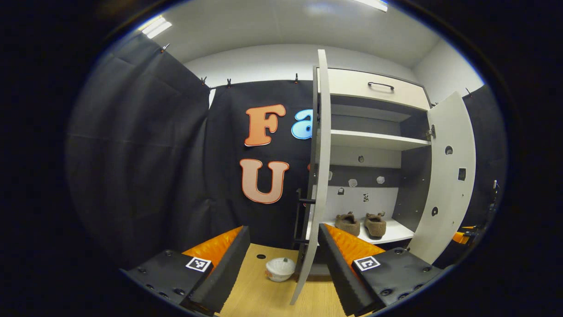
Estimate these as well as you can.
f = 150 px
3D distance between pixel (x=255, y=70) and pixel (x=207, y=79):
529 mm
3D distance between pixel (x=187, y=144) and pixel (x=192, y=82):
563 mm
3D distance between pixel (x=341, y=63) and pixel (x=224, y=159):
1518 mm
